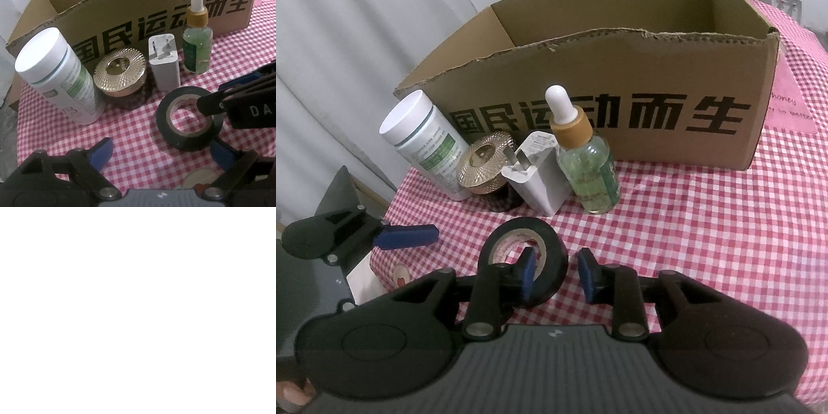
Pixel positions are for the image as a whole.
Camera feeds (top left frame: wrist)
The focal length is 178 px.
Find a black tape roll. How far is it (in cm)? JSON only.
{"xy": [189, 119], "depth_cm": 18.3}
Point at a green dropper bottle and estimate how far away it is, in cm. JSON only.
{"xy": [197, 40], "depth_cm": 16.7}
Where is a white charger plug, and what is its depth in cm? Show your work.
Position in the image: (164, 62)
Endpoints: (150, 66), (178, 61)
Apparent span = sqrt((178 - 150)^2 + (66 - 61)^2) = 28 px
Actual span ≈ 2.6 cm
Depth = focal length * actual span / apparent span = 178 * 2.6 / 28 = 16.5 cm
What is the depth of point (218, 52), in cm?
22.8
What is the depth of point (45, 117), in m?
0.21
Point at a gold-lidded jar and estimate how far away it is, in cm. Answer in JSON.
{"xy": [122, 75], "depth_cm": 17.1}
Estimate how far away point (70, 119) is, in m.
0.21
